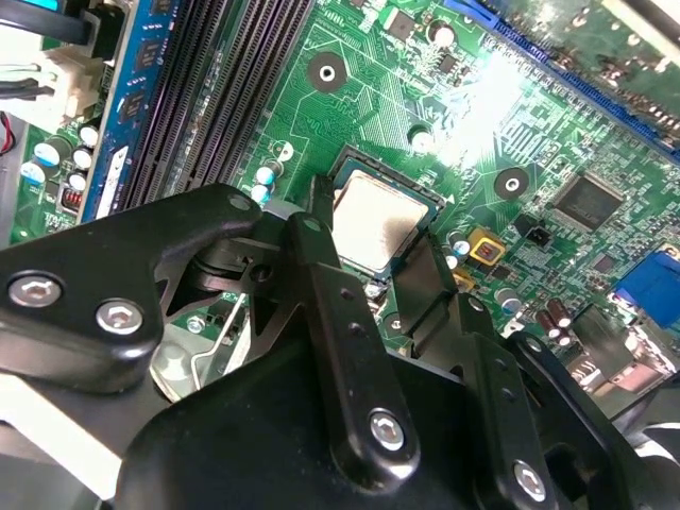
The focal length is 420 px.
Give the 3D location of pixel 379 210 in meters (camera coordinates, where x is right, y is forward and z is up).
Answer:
(0.015, 0.151, 0.015)

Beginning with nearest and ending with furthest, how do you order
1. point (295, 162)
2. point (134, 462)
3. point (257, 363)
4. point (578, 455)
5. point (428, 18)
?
point (134, 462), point (257, 363), point (578, 455), point (428, 18), point (295, 162)

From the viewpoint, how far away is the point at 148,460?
50 millimetres

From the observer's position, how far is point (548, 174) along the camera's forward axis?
150mm

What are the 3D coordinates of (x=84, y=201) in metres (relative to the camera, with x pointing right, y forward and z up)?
(-0.073, 0.120, 0.015)

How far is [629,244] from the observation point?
0.538 feet

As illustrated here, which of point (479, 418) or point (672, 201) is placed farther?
point (672, 201)

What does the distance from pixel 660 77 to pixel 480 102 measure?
6.7 cm

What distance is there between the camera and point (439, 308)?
12.6 centimetres

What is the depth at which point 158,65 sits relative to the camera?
0.407ft

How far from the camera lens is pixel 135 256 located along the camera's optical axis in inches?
2.97

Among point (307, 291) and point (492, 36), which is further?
point (492, 36)

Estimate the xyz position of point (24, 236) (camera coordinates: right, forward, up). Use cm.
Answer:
(-12.4, 16.5, 0.6)

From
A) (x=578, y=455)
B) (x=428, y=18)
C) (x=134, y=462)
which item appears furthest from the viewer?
(x=428, y=18)

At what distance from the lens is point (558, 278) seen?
6.82 inches

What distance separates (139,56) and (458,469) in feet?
0.389

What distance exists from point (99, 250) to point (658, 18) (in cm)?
9.6

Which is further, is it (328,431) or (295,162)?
(295,162)

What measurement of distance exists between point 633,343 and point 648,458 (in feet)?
0.131

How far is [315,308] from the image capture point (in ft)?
0.272

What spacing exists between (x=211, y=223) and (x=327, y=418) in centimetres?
5.2

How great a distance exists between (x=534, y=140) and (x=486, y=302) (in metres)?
0.070

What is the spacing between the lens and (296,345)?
7.8cm
